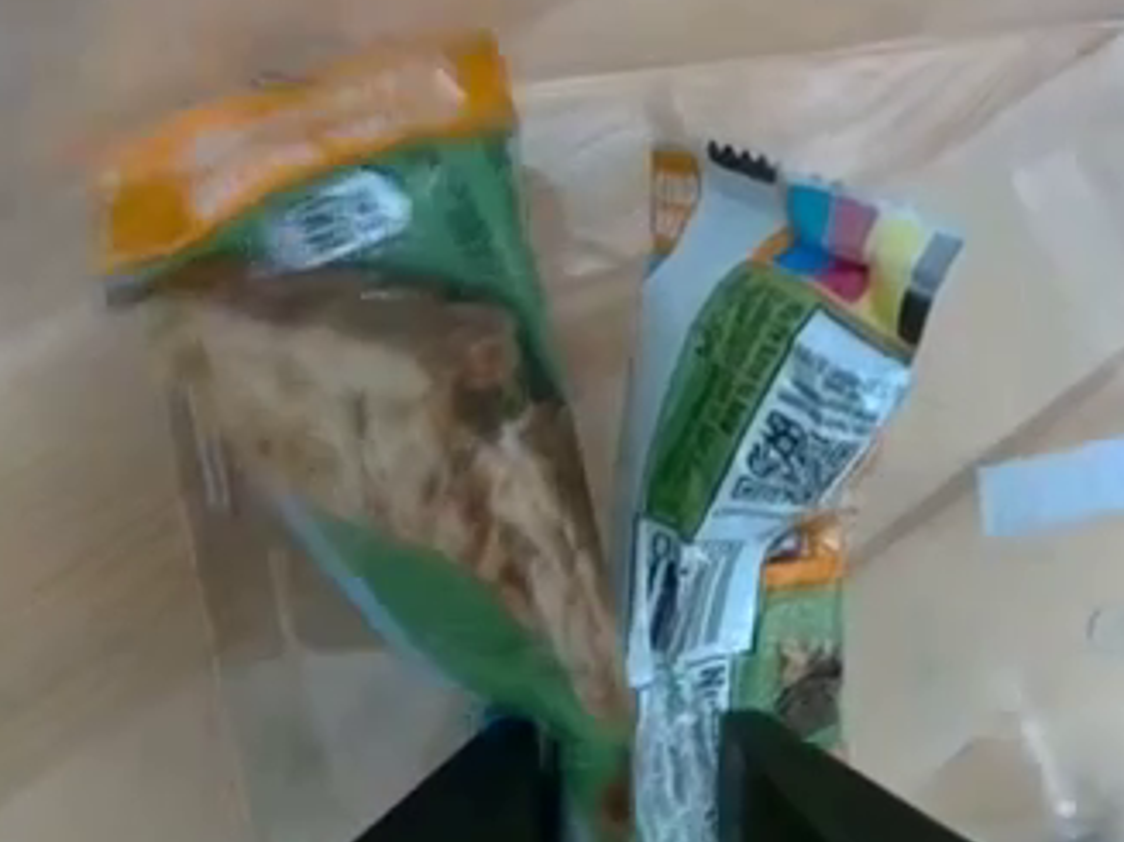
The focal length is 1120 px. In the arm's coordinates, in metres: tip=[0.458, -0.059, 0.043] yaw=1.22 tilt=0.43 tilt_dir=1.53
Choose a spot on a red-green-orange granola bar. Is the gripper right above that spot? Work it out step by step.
Red-green-orange granola bar: pixel (751, 513)
Where the gripper would land: (637, 768)
Offset right in the picture: about 0.008 m
Offset up in the picture: about 0.025 m
Picture right, in the arm's axes = (cos(yaw), sin(yaw)) = (cos(1.22), sin(1.22)) = (0.344, 0.939)
Picture up, in the arm's axes = (-sin(yaw), cos(yaw)) = (-0.939, 0.344)
Move = offset right * picture right + offset up * picture up = 0.008 * (0.344, 0.939) + 0.025 * (-0.939, 0.344) = (-0.021, 0.016) m
New position = tip + move = (0.458, -0.059) + (-0.021, 0.016) = (0.437, -0.043) m
Length of the move = sqrt((-0.021)^2 + 0.016^2) = 0.026 m
Lined up (within 0.02 m)? 0.026 >= 0.02, so no
